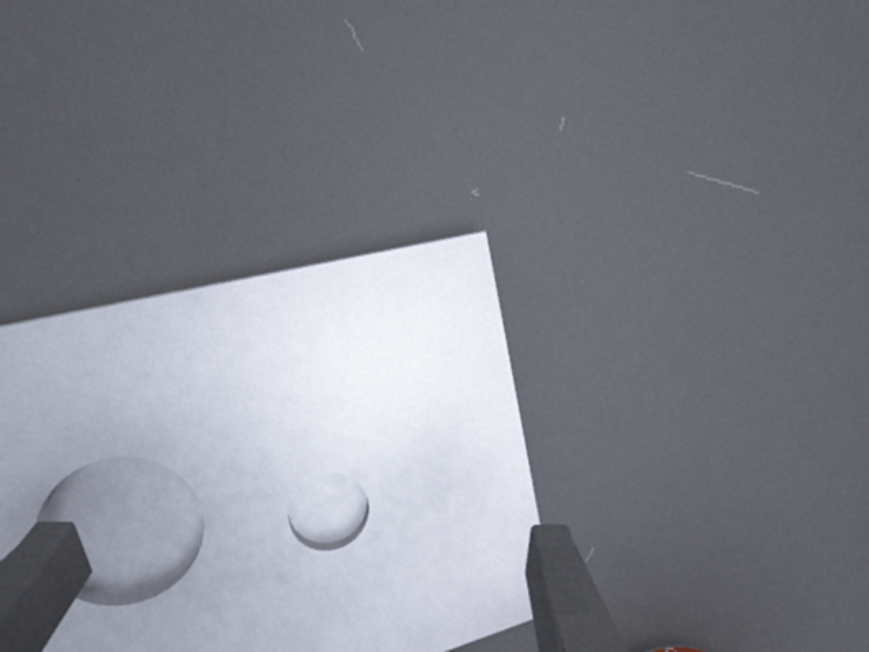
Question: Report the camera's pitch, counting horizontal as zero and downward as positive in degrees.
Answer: 75°

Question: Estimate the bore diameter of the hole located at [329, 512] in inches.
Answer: 0.8 inches

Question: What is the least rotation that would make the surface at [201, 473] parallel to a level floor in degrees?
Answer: 0°

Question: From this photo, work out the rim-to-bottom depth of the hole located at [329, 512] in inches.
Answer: 0.2 inches

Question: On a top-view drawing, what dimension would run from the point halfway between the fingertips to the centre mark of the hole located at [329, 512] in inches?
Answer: 0.3 inches

